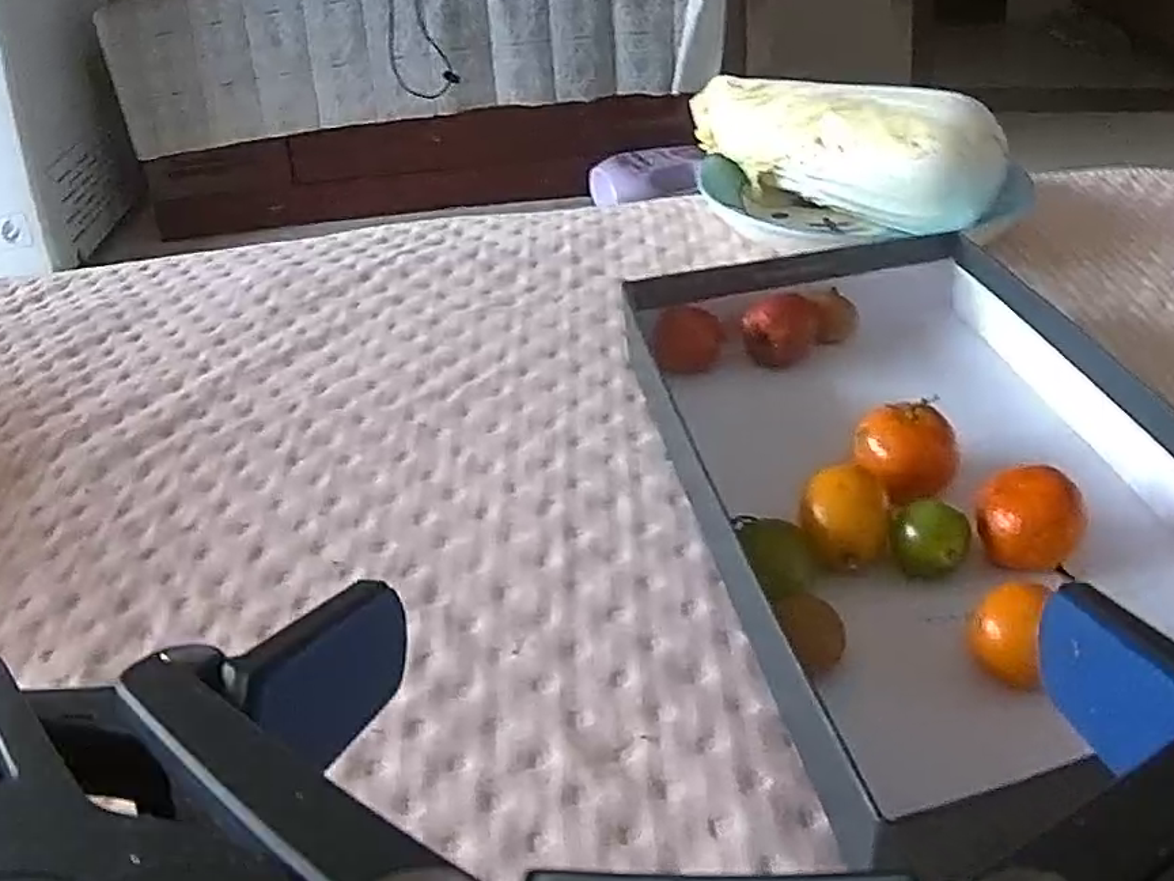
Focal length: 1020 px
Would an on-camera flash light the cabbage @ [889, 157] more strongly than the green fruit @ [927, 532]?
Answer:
no
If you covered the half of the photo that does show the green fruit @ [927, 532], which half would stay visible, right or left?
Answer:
left
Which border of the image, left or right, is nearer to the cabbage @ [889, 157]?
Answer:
right
